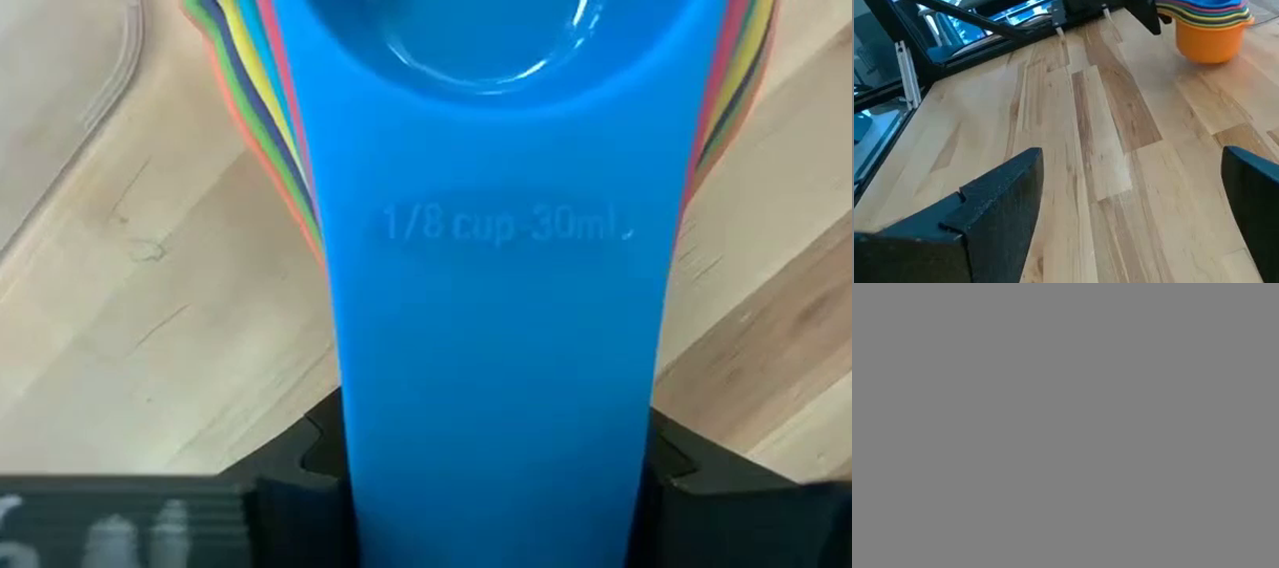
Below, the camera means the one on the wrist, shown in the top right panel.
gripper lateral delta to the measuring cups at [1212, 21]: Right 11.1 cm
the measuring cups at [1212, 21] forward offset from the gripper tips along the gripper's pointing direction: 29.4 cm
